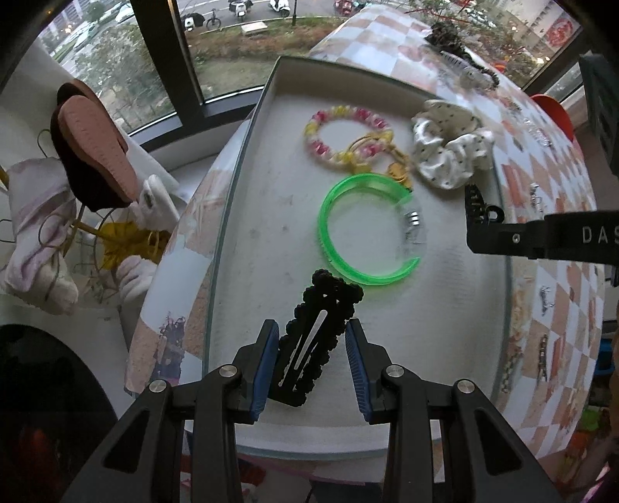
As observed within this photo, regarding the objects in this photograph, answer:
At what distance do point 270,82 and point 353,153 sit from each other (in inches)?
3.46

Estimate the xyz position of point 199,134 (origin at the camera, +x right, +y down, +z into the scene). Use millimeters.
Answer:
(-367, -425, 634)

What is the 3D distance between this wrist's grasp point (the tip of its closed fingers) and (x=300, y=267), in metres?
0.041

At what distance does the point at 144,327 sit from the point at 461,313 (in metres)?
0.250

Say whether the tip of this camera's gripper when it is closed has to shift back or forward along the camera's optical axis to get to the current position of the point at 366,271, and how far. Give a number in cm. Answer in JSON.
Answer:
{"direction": "forward", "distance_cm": 2.8}

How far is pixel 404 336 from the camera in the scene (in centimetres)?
15.6

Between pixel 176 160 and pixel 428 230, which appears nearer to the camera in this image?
pixel 428 230

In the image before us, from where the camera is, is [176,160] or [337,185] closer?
[337,185]

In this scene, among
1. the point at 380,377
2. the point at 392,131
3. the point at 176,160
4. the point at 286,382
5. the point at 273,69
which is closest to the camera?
the point at 380,377

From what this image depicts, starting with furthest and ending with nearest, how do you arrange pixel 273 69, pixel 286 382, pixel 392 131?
pixel 392 131, pixel 273 69, pixel 286 382

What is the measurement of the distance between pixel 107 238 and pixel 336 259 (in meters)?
0.763

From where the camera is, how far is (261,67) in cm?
118.6

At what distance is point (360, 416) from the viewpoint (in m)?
0.143

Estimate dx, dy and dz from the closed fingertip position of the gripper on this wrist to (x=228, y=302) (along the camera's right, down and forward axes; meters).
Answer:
(-0.053, -0.010, 0.014)

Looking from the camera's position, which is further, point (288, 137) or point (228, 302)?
point (288, 137)

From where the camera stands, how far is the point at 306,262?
0.156m

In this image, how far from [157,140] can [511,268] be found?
0.885 m

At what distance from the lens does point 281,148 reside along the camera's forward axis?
0.549 feet

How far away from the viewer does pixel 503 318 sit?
5.60 inches

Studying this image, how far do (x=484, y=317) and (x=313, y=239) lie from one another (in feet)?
0.527

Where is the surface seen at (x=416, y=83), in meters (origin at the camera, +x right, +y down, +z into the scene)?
(0.129, -0.223, 0.212)

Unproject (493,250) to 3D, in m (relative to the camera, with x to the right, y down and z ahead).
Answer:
(0.108, -0.008, 0.113)

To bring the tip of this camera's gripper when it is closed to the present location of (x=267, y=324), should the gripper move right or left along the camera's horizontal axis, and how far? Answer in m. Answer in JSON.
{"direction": "left", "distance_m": 0.021}

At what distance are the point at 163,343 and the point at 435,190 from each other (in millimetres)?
249

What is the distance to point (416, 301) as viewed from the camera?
16.1cm

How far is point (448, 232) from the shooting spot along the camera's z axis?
0.572ft

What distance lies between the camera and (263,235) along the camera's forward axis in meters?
0.156
